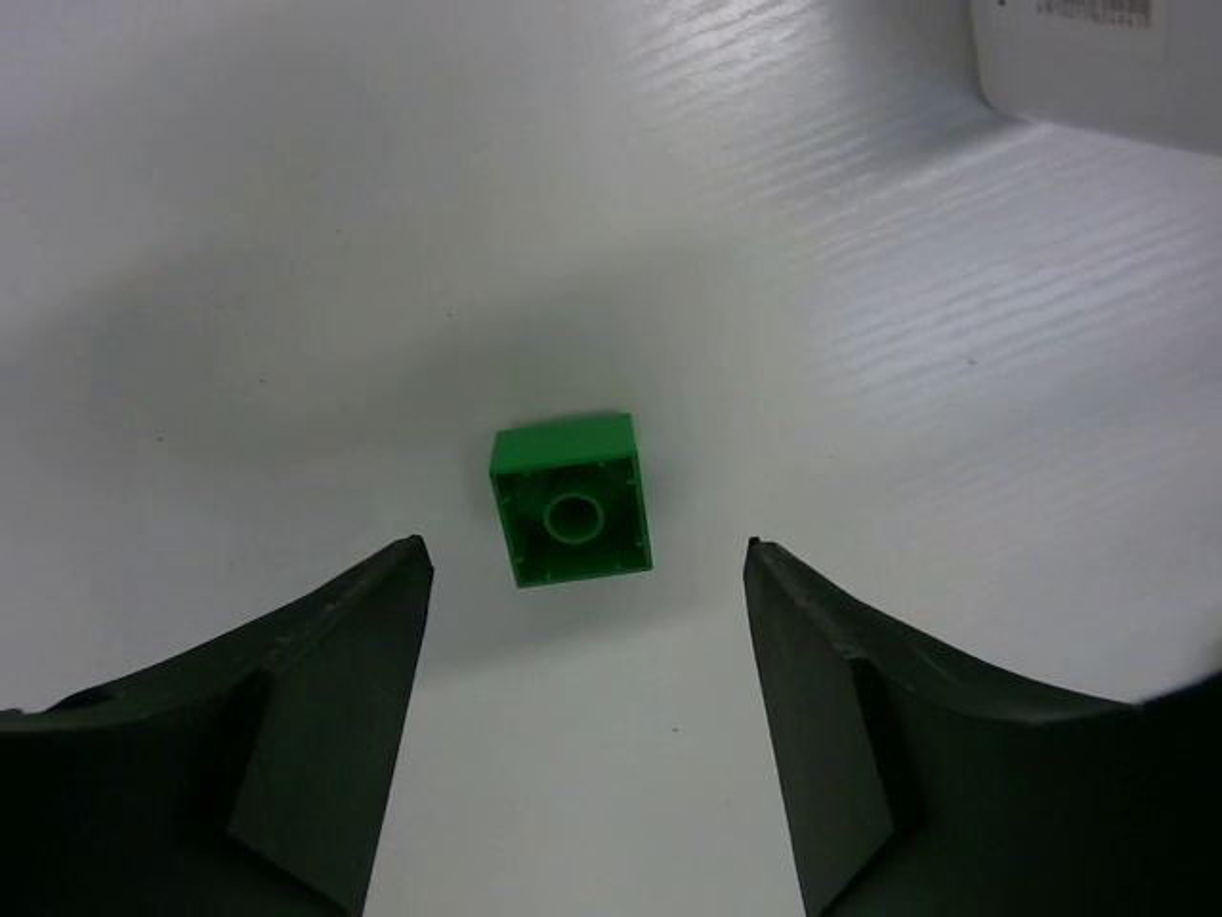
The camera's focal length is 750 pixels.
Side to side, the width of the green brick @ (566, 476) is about 3.2 centimetres.
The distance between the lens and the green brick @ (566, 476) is 16.6 centimetres.
